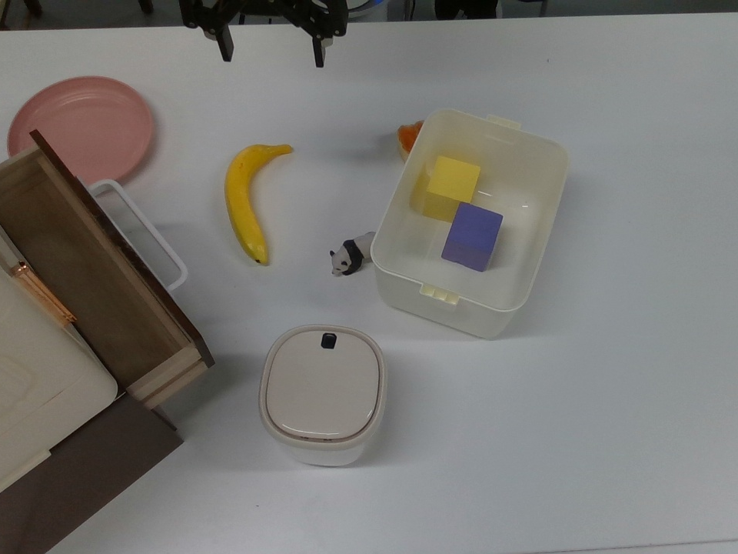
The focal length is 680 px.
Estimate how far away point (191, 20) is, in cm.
63.3
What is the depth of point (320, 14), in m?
0.641
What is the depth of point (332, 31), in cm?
63.3
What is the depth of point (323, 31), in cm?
63.7
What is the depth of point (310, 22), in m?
0.625
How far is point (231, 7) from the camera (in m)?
0.610
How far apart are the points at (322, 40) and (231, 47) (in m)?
0.100
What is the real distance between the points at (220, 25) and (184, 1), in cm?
3.7
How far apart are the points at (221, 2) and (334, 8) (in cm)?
10.7
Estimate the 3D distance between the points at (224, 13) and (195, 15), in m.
0.032
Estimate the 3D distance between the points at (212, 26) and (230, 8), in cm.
3.7
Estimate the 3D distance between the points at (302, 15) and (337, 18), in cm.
3.2
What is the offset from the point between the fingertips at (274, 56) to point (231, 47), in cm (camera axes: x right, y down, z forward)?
-4.3, -0.9, -0.2
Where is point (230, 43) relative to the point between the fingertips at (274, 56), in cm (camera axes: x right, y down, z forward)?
-4.3, -1.2, -0.3
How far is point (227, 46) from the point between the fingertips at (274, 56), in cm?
4.6
